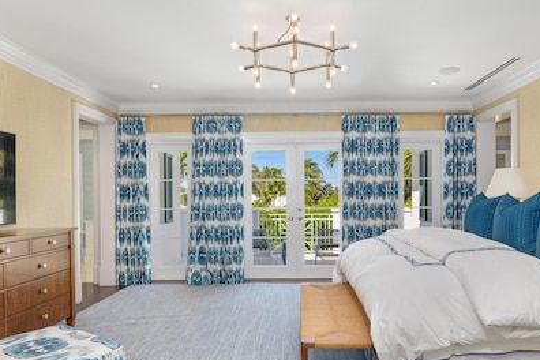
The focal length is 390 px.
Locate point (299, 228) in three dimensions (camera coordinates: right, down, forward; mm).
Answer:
(436, 707, 5544)

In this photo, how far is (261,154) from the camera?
223 inches

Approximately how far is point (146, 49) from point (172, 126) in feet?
6.87

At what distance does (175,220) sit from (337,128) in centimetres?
271

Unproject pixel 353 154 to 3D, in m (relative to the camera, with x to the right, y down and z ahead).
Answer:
(1.17, -0.34, 5.32)

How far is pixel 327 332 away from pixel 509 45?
3.03 metres

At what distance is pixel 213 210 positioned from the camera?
5468 mm

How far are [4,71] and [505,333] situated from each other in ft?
13.8

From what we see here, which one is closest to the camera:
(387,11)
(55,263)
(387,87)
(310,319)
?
(310,319)

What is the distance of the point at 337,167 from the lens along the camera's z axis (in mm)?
5532

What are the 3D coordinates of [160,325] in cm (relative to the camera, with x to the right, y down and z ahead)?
(-102, 137, 364)

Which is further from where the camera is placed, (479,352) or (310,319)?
(310,319)

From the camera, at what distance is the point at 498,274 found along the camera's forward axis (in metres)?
1.79

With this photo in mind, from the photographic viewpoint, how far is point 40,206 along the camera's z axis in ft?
12.9

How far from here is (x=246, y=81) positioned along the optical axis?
4.53 metres

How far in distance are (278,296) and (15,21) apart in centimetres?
355

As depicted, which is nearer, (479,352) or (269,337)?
(479,352)

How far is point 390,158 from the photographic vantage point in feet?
17.3

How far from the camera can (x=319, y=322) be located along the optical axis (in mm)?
2267

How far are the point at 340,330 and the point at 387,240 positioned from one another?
118 cm

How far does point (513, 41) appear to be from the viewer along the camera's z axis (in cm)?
332

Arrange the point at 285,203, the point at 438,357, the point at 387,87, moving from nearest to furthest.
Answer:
the point at 438,357
the point at 387,87
the point at 285,203

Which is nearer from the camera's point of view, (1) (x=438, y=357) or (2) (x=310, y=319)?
(1) (x=438, y=357)
